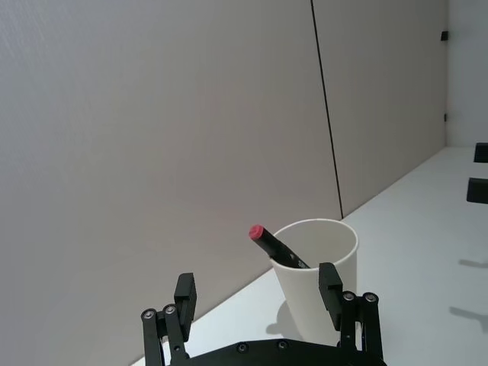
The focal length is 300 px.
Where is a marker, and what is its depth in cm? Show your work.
Position in the image: (278, 252)
Edges: (271, 258), (283, 243)
Apparent size = sqrt((283 - 271)^2 + (258 - 243)^2) = 19 px
Real size: about 1.8 cm
Distance = focal length * real size / apparent size = 300 * 1.8 / 19 = 28.4 cm
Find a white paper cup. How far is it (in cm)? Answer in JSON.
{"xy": [319, 240], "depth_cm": 32.9}
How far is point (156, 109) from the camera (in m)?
0.325
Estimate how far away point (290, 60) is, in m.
0.420
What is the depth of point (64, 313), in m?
0.298
